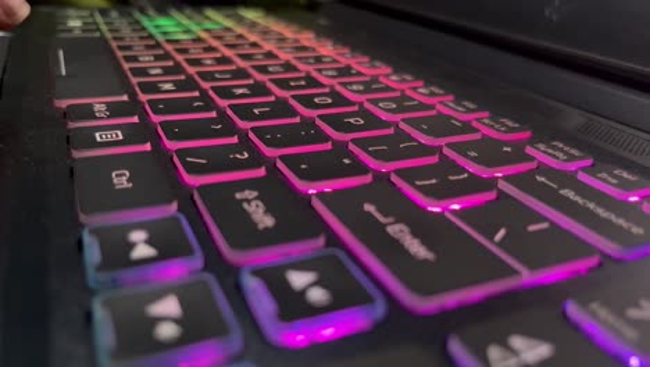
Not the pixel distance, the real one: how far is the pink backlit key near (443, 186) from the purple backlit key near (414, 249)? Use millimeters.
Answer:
~20 mm
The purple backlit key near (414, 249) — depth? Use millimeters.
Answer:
~108 mm
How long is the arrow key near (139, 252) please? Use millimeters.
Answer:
~13 mm
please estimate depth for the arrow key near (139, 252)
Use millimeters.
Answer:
~102 mm
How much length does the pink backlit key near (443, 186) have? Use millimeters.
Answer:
~16 mm
